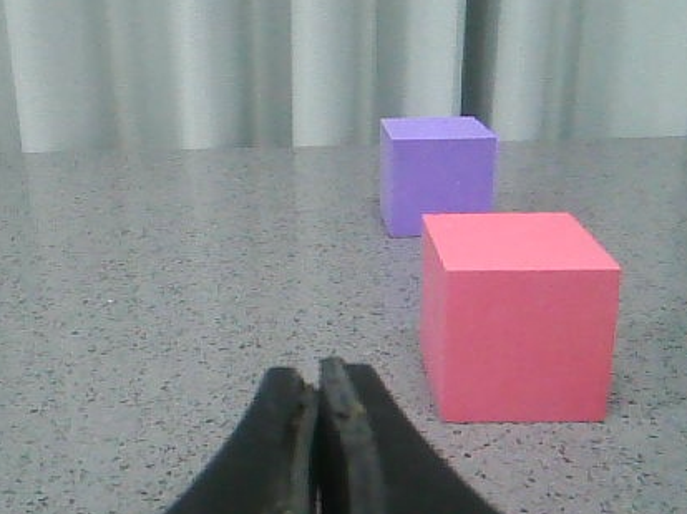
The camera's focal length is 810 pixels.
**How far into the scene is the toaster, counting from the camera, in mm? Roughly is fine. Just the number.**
Not found.

**Find a purple cube and give the pixel.**
x=440, y=176

**Do you have the pinkish-red cube in sight? Return a boolean.**
True

